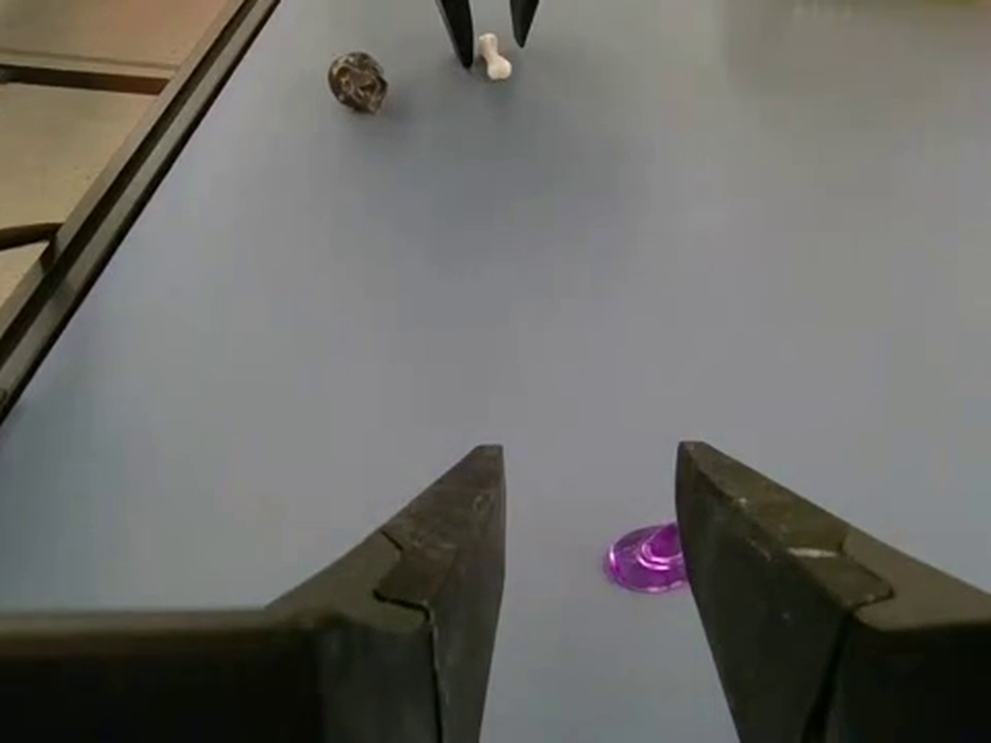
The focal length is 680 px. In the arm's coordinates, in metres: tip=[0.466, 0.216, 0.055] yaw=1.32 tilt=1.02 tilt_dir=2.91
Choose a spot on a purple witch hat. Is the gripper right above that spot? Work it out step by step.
Purple witch hat: pixel (649, 558)
Going straight down, the gripper lands at: (579, 586)
Gap right in the picture ≈ 0.016 m
Gap up in the picture ≈ 0.005 m
Picture right, in the arm's axes = (cos(yaw), sin(yaw)) = (cos(1.32), sin(1.32)) = (0.248, 0.969)
Picture up, in the arm's axes = (-sin(yaw), cos(yaw)) = (-0.969, 0.248)
Move = gap right × picture right + gap up × picture up = 0.016 × (0.248, 0.969) + 0.005 × (-0.969, 0.248) = (-0.001, 0.017) m
New position = tip + move = (0.466, 0.216) + (-0.001, 0.017) = (0.465, 0.233) m
Distance to move = √((-0.001)² + 0.017²) = 0.017 m
Lined up (within 0.02 m)? 0.017 < 0.02, so yes
